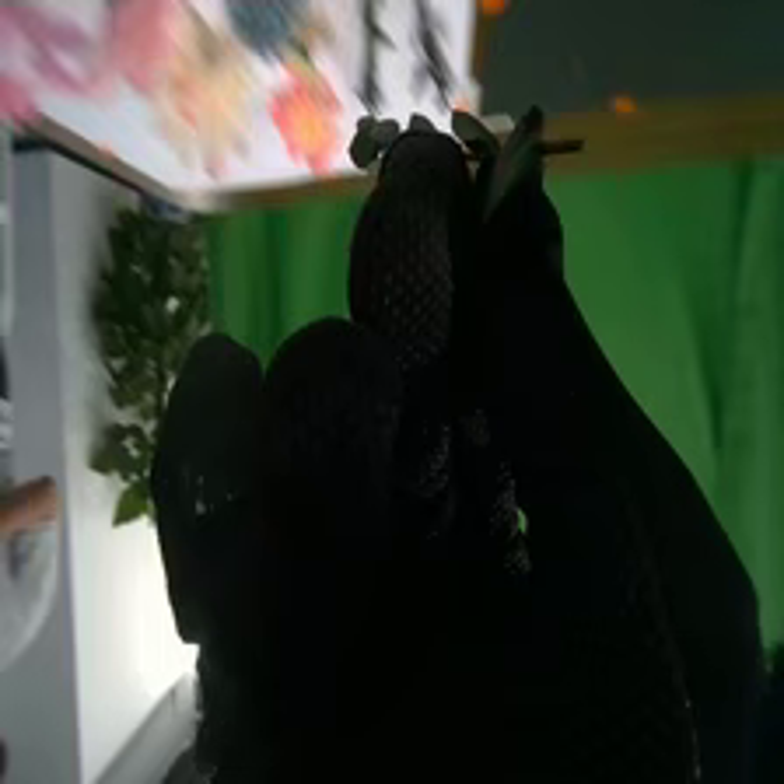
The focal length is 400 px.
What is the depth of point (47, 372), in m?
2.453
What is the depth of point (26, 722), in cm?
257.9
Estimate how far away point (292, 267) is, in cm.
140.0
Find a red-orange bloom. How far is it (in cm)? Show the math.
Position in the image: (306, 120)
Endpoints: (274, 119), (341, 119)
Apparent size = 341 - 274 = 67 px
True size ~ 4.9 cm
Distance = focal length * true size / apparent size = 400 * 4.9 / 67 = 29.3 cm
